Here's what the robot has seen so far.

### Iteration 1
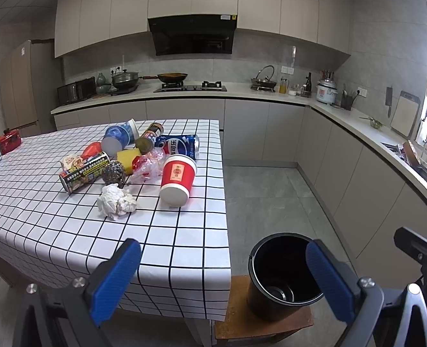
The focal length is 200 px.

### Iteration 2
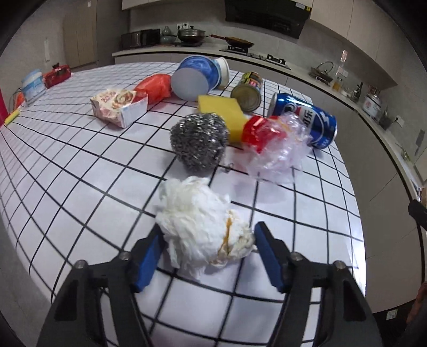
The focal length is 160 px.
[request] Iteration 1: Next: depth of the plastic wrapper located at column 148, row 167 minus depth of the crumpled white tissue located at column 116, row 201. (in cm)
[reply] about 7.3 centimetres
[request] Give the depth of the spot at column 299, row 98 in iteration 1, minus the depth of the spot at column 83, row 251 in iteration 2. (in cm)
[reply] 172.9 centimetres

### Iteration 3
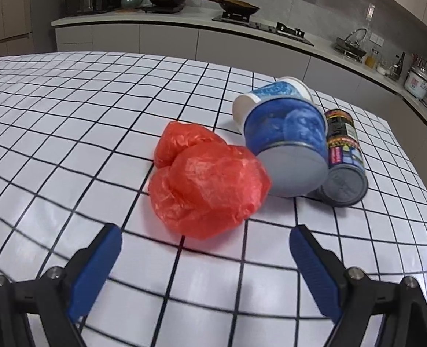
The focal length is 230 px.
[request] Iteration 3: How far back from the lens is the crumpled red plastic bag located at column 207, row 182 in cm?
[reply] about 14.0 centimetres
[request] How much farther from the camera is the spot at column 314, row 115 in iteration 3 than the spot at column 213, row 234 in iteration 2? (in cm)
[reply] 7.8 centimetres
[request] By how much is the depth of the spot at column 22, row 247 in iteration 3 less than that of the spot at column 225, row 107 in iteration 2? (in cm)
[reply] 8.1 centimetres
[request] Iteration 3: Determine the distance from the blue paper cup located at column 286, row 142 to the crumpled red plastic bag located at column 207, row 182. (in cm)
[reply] about 6.2 centimetres
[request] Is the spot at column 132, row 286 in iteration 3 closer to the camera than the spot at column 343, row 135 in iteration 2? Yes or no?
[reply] yes
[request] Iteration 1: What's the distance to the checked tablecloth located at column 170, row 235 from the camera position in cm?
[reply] about 28.5 centimetres
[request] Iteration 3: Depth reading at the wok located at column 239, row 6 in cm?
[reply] about 124.3 centimetres
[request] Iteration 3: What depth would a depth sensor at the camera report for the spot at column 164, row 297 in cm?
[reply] about 12.3 centimetres
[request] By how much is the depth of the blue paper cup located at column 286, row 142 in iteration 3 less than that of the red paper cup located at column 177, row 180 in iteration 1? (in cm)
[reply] 17.3 centimetres
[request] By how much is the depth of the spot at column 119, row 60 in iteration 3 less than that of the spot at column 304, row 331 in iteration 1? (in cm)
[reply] 33.4 centimetres
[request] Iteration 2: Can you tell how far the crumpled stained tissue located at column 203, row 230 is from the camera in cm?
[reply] about 8.6 centimetres
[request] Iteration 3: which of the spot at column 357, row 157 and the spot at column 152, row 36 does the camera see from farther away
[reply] the spot at column 152, row 36
